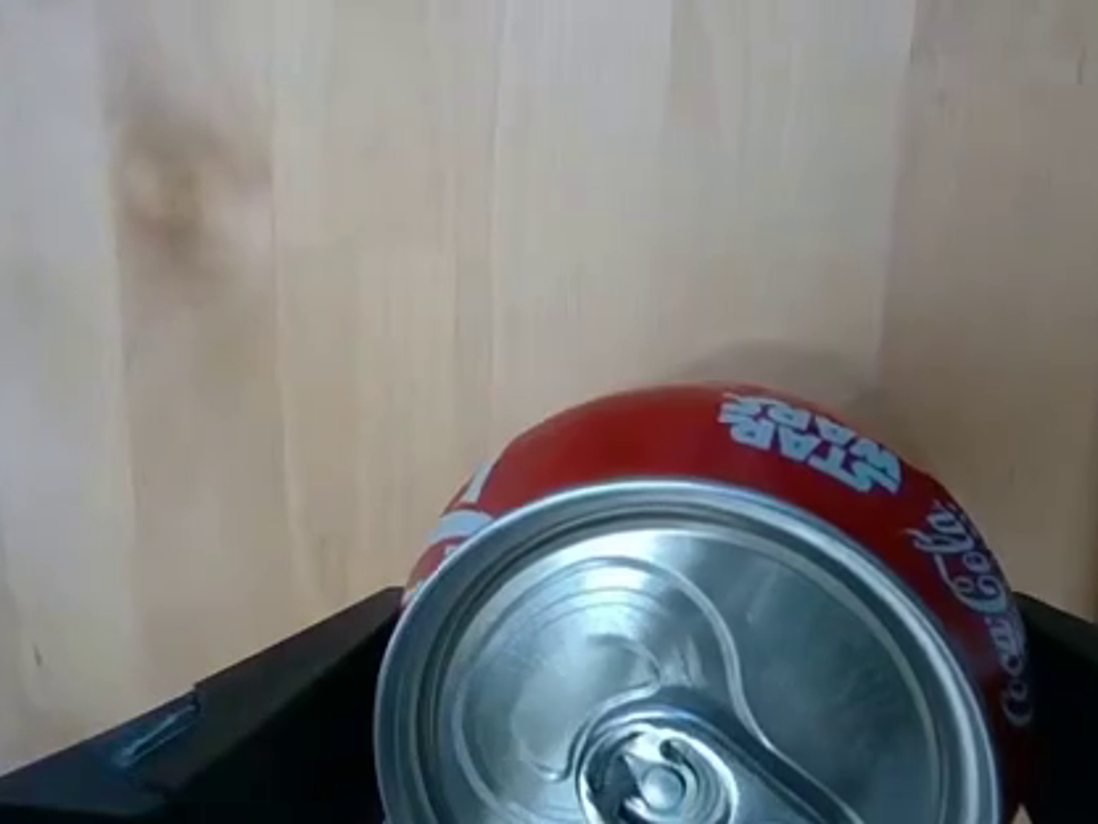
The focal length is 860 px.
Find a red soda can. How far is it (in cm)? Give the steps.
Position in the image: (706, 701)
Edges: (384, 668), (1022, 668)
Apparent size = 1022 − 384 = 638 px
Physical size ≈ 6.1 cm
Distance from the camera = focal length × physical size ÷ apparent size = 860 × 6.1 ÷ 638 = 8.2 cm
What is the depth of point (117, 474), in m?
0.235
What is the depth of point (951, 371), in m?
0.178
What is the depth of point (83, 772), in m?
0.062
